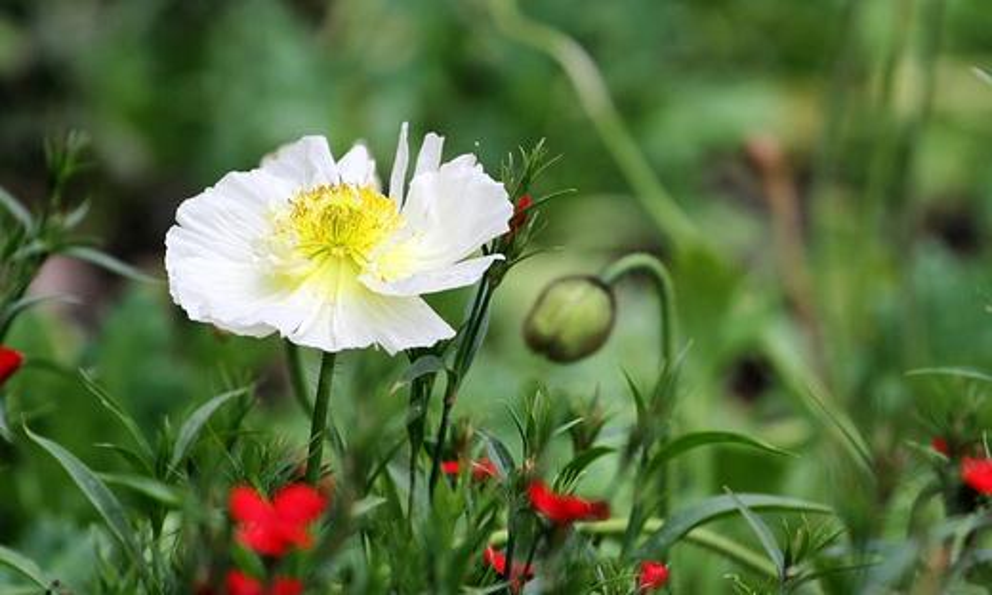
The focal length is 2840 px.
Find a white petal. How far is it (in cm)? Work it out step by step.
Position in the image: (226, 252)
Opposite edges: (214, 323), (239, 172)
Size in the image = sqrt((239 - 214)^2 + (323 - 172)^2) = 153 px
Real size: about 3.1 cm
Depth = focal length * real size / size in the image = 2840 * 3.1 / 153 = 57.5 cm
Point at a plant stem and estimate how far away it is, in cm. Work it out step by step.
Position in the image: (460, 372)
Opposite edges: (432, 496), (487, 275)
Size in the image = sqrt((487 - 432)^2 + (496 - 275)^2) = 228 px
Real size: about 4.5 cm
Depth = focal length * real size / size in the image = 2840 * 4.5 / 228 = 56.1 cm
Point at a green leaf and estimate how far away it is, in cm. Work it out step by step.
Position in the image: (720, 512)
Opposite edges: (641, 546), (826, 506)
Size in the image = sqrt((826 - 641)^2 + (546 - 506)^2) = 189 px
Real size: about 3.8 cm
Depth = focal length * real size / size in the image = 2840 * 3.8 / 189 = 57.1 cm
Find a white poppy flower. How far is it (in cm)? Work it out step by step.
Position in the image: (334, 246)
Opposite edges: (166, 266), (506, 224)
Size in the image = sqrt((506 - 166)^2 + (266 - 224)^2) = 343 px
Real size: about 7.0 cm
Depth = focal length * real size / size in the image = 2840 * 7.0 / 343 = 58.0 cm
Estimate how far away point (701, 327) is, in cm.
89.5
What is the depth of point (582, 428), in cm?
58.2
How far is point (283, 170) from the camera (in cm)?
61.2
